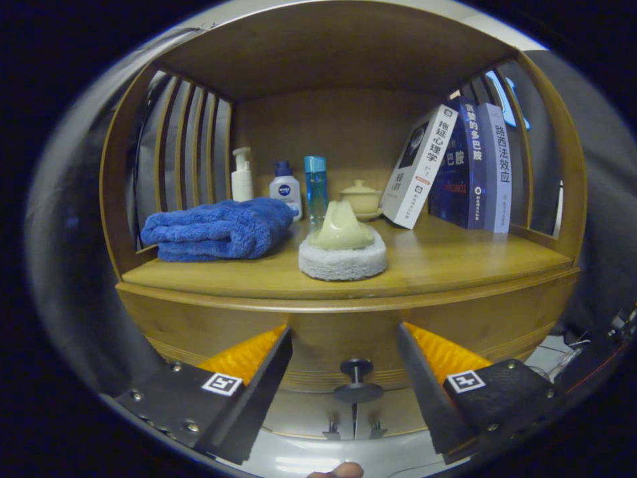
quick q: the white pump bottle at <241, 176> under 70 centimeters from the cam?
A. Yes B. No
A
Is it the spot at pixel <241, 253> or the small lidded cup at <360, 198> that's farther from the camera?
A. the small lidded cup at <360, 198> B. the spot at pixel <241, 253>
A
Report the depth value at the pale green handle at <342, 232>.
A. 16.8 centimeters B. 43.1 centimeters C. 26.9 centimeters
A
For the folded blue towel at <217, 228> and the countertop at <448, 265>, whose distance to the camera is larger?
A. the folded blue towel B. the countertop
A
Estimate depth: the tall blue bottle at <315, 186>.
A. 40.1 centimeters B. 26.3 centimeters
A
